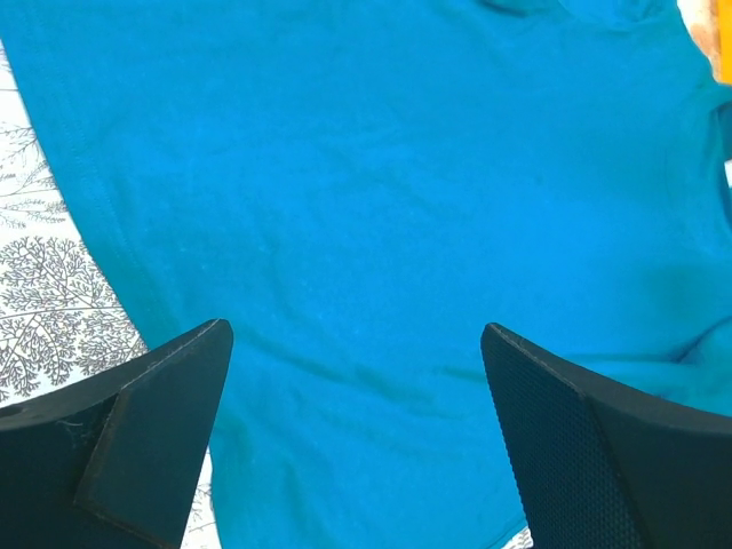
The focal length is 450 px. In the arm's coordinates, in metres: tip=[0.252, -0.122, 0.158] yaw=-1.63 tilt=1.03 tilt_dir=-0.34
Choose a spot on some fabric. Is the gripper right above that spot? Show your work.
Fabric: pixel (426, 170)
Going straight down, the gripper lands at: (259, 327)
Error right in the picture ~ 0.119 m
Error up in the picture ~ 0.114 m
Picture right, in the arm's axes = (cos(yaw), sin(yaw)) = (cos(-1.63), sin(-1.63)) = (-0.059, -0.998)
Picture up, in the arm's axes = (-sin(yaw), cos(yaw)) = (0.998, -0.059)
Move = error right * picture right + error up * picture up = 0.119 * (-0.059, -0.998) + 0.114 * (0.998, -0.059) = (0.107, -0.125) m
Goal = tip + move = (0.252, -0.122) + (0.107, -0.125) = (0.359, -0.247) m
Length of the move = sqrt(0.107**2 + (-0.125)**2) = 0.165 m
Lined up (within 0.02 m)? 0.165 >= 0.02, so no
